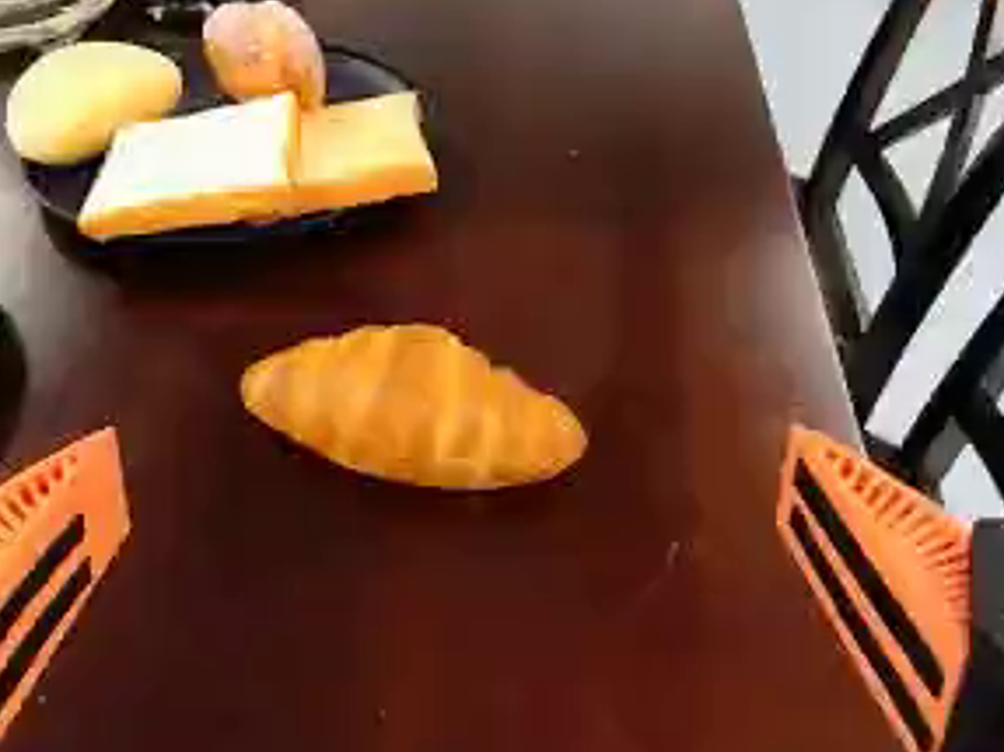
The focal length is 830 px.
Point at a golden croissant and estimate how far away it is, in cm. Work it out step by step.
Position in the image: (407, 407)
Edges: (246, 407), (564, 407)
Span in the image = 564 − 246 = 318 px
Actual span ≈ 12.9 cm
Distance from the camera = focal length × actual span ÷ span in the image = 830 × 12.9 ÷ 318 = 33.7 cm
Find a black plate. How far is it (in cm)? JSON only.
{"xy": [355, 75], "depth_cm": 58.9}
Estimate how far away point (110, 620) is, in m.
0.285
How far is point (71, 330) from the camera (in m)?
0.396
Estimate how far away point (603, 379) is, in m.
0.379
